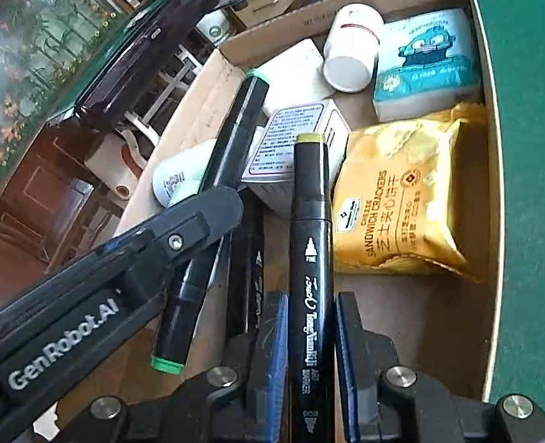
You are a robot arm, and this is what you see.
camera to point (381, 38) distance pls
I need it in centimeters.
The z-distance from the camera to point (381, 38) is 20.4 cm.
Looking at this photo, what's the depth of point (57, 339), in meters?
The z-distance from the camera to point (57, 339) is 0.071 m.
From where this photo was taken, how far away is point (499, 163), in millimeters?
In camera coordinates, point (499, 163) has a depth of 107 mm.
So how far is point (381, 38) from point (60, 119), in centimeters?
The Euclidean distance from point (381, 38) to point (60, 119) measures 167.3 cm.
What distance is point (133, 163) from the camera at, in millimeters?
The camera is separated from point (133, 163) by 2297 mm.
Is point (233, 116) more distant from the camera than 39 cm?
no
